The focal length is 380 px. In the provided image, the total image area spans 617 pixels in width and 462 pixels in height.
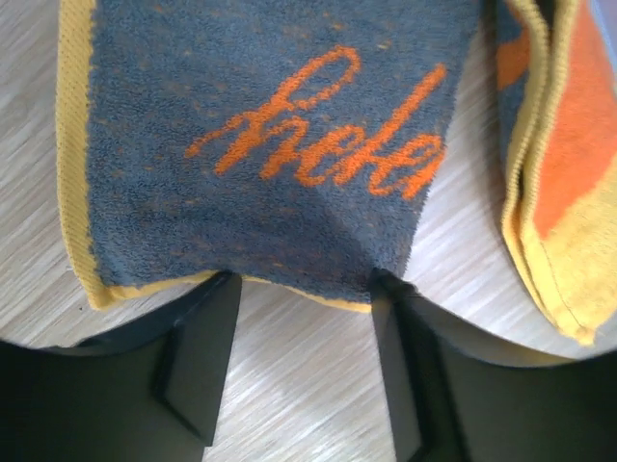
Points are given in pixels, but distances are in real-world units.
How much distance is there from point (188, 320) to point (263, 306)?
2.98 inches

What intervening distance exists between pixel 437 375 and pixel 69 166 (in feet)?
0.421

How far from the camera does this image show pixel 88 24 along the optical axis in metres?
0.117

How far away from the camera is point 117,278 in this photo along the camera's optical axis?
0.459ft

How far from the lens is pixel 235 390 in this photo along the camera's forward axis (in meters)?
0.176

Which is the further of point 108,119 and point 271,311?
point 271,311

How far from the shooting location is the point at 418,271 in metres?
0.171

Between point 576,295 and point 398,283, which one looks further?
point 576,295

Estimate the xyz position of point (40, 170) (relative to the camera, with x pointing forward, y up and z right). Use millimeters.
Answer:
(132, 21, -95)

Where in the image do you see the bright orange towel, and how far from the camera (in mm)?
(576, 130), 152 mm

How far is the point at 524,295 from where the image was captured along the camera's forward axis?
0.187 m

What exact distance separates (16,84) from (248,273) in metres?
0.100

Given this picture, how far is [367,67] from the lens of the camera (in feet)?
0.442

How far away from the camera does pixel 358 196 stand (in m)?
0.148

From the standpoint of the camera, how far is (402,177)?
0.147 m

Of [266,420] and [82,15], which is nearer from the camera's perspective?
[82,15]

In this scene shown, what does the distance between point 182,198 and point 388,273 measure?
79mm

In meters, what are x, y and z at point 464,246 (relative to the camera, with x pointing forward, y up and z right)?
(0.170, -0.007, 0.070)
